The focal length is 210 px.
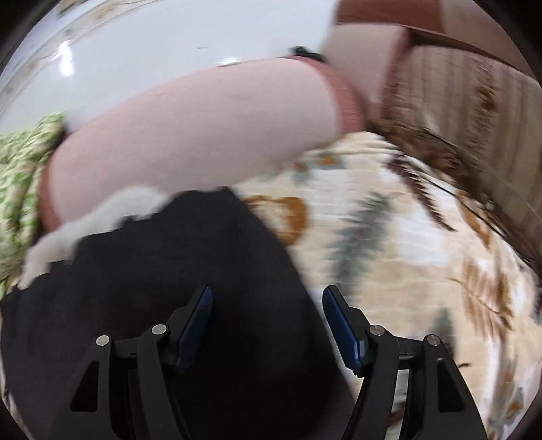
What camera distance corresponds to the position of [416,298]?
16.6cm

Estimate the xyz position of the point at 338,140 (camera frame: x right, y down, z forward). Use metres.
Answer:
(0.149, -0.198, 0.393)

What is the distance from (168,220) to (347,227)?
0.20 m

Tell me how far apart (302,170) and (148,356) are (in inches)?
13.99

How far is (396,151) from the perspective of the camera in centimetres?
35.7

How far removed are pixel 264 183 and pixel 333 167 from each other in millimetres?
127

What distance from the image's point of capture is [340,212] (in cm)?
27.0

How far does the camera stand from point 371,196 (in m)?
0.28

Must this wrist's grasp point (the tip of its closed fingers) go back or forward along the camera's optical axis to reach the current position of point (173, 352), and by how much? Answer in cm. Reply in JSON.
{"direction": "back", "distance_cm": 6.9}

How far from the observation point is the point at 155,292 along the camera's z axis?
11.2 centimetres

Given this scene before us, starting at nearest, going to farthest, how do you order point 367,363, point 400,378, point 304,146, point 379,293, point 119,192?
1. point 367,363
2. point 400,378
3. point 379,293
4. point 119,192
5. point 304,146

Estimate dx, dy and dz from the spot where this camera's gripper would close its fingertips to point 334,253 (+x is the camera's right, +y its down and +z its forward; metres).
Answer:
(0.076, -0.014, 0.102)

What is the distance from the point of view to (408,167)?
328 mm

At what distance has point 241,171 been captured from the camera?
1.202 ft

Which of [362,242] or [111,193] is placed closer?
[362,242]

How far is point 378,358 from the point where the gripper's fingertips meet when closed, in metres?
0.08

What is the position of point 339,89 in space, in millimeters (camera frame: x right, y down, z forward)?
(160, -325, 365)

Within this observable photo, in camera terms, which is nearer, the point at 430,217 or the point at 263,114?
the point at 430,217

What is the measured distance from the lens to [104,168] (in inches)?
10.66

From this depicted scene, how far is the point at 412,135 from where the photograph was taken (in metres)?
0.34

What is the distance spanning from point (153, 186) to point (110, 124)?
6.60 inches

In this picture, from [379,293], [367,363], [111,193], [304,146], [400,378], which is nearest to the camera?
[367,363]

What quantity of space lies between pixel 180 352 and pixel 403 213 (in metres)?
0.31

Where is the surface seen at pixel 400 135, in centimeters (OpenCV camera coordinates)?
(30.4, -22.6, 36.7)

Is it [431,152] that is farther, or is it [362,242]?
[431,152]

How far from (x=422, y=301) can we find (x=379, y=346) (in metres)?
0.16

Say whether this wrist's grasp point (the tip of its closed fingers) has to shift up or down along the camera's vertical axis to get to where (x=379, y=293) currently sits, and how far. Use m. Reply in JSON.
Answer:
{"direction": "down", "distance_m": 0.025}
